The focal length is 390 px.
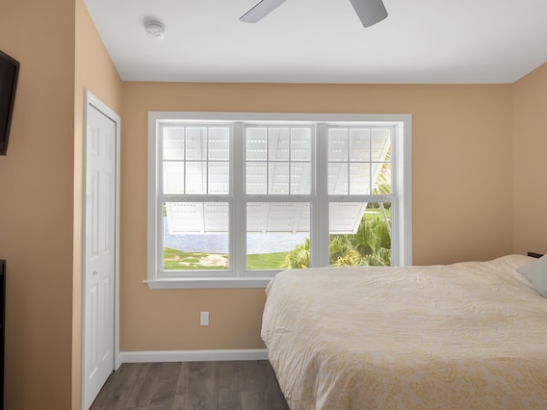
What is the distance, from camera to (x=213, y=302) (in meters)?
3.33

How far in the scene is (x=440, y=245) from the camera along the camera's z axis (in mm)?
3393

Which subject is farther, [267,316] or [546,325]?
[267,316]

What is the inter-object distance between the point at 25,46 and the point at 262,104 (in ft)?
5.69

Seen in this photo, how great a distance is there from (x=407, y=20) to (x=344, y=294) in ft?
6.07

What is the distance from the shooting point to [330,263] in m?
3.54

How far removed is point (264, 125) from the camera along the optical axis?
3485 mm

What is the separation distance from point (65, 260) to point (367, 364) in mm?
1812

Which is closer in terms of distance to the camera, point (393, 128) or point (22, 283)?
point (22, 283)

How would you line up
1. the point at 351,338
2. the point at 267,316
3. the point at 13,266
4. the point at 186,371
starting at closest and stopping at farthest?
the point at 351,338 < the point at 13,266 < the point at 267,316 < the point at 186,371

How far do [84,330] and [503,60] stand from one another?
359 cm

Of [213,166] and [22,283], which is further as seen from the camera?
[213,166]

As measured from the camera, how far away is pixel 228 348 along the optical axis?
333 cm

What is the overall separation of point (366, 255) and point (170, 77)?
231cm

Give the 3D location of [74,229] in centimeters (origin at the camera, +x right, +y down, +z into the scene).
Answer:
(-116, 14, 227)

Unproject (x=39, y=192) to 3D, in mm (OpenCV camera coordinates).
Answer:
(-1339, -74, 2239)

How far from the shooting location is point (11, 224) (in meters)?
2.22

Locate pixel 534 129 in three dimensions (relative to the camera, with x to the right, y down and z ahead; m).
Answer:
(2.12, -0.61, 3.13)

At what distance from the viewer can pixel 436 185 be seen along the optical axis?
133 inches

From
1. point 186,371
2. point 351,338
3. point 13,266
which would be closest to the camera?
point 351,338

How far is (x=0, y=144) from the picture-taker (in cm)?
213

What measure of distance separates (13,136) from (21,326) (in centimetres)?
108

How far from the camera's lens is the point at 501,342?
140 cm
